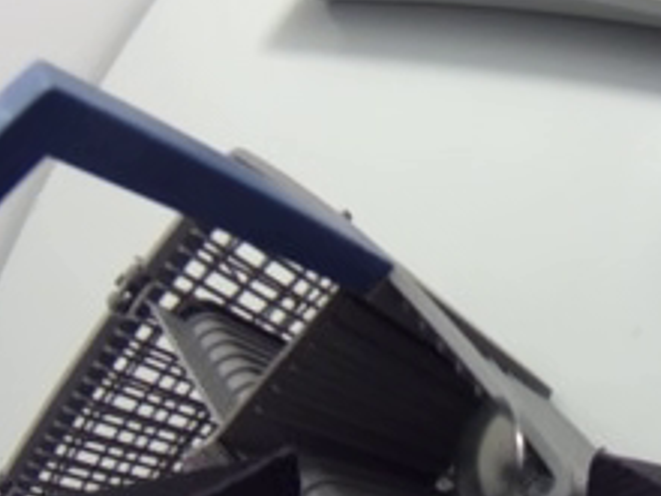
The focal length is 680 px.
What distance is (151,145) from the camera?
0.110 meters

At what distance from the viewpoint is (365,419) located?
190 mm

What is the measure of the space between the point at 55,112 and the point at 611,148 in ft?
0.764

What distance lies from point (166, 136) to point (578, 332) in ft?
0.606

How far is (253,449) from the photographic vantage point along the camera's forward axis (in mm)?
172

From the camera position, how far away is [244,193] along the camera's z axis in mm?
125

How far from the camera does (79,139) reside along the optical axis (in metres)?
0.103

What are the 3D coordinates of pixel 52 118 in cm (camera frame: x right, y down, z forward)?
(-4.4, -2.0, 9.9)

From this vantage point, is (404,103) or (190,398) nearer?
(190,398)

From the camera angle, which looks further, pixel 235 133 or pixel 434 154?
pixel 235 133

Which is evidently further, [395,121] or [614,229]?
[395,121]

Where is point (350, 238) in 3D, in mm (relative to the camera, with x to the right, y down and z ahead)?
(4, -2, 145)

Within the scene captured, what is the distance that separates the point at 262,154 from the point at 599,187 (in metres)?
0.210

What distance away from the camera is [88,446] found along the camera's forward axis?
0.237 m

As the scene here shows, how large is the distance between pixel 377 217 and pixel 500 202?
0.210 ft

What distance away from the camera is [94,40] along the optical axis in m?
0.624

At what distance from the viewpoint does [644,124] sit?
26.2 centimetres
